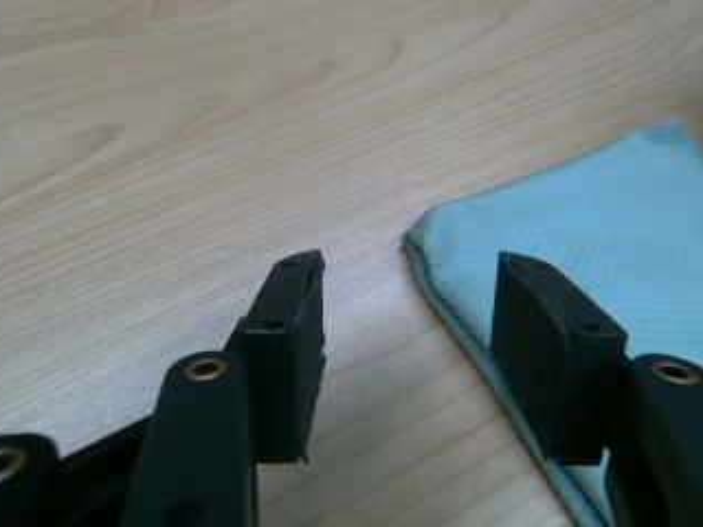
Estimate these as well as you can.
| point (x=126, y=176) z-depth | 0.152m. |
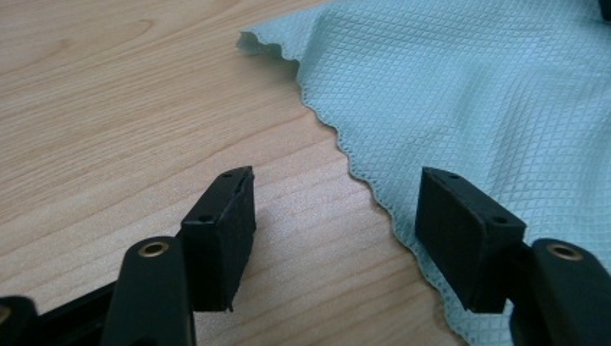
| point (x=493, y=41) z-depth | 0.153m. |
